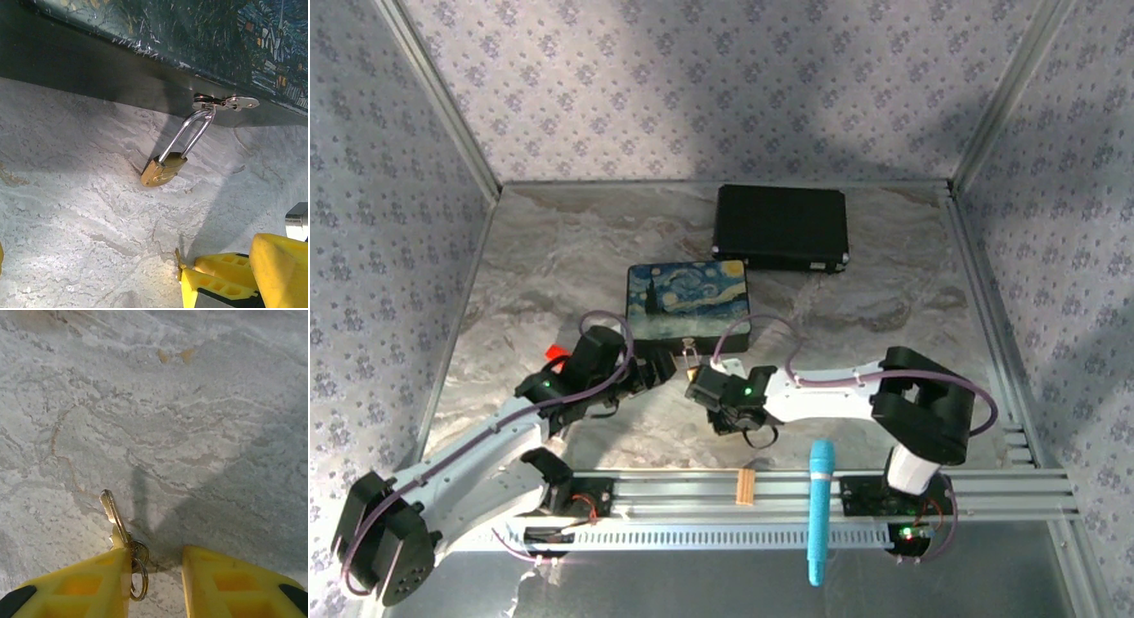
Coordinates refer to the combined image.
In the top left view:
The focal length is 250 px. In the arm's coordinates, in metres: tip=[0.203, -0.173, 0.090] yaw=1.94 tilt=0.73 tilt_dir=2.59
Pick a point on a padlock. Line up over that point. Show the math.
Padlock: at (163, 171)
Spot straight below the gripper: (51, 207)
Gap right in the image ≈ 0.072 m
Gap up in the image ≈ 0.020 m
Image right, in the arm's axes = (cos(yaw), sin(yaw)) = (cos(1.94), sin(1.94)) = (-0.361, 0.933)
Image up, in the arm's axes = (-sin(yaw), cos(yaw)) = (-0.933, -0.361)
Move = gap right · image right + gap up · image up = 0.072 · (-0.361, 0.933) + 0.020 · (-0.933, -0.361) = (-0.045, 0.060) m
New position = tip + move = (0.203, -0.173) + (-0.045, 0.060) = (0.158, -0.113) m
Distance to move = √((-0.045)² + 0.060²) = 0.075 m
Lined up to begin with (within 0.02 m)? 0.075 ≥ 0.02, so no
